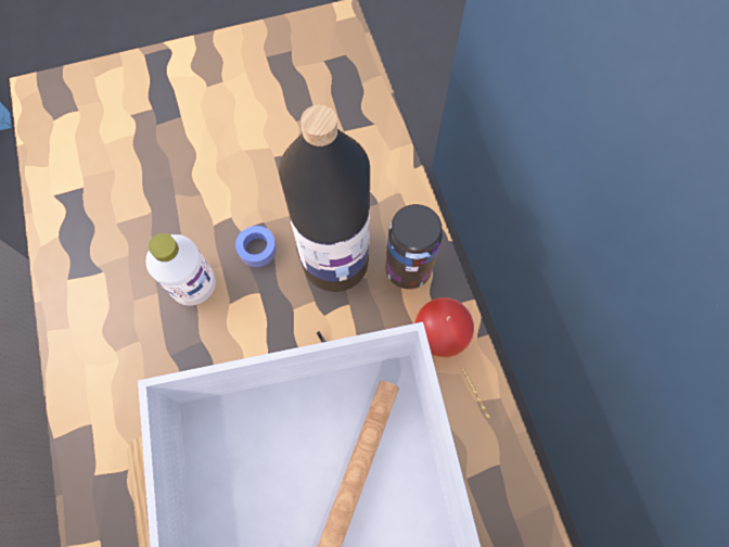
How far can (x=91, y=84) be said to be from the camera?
2.880 feet

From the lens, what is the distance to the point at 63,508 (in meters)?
0.667

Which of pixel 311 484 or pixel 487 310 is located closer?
pixel 311 484

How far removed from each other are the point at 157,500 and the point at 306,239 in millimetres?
297

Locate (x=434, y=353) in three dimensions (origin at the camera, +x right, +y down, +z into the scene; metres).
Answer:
(0.083, 0.095, 0.693)

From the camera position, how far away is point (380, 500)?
2.184 feet

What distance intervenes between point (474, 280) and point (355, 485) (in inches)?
34.44

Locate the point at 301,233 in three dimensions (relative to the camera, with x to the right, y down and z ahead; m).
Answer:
(-0.067, -0.042, 0.619)

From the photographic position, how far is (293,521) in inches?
25.90

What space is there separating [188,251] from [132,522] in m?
0.314

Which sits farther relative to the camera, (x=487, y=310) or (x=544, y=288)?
(x=487, y=310)

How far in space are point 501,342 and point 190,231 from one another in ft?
2.782

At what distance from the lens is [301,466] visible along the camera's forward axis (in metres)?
0.679

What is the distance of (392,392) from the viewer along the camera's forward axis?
686mm

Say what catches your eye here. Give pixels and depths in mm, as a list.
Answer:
- bottle (328, 201): 537 mm
- jar (412, 245): 642 mm

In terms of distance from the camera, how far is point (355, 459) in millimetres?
659

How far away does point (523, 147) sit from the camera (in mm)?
973

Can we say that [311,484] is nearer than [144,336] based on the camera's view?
Yes
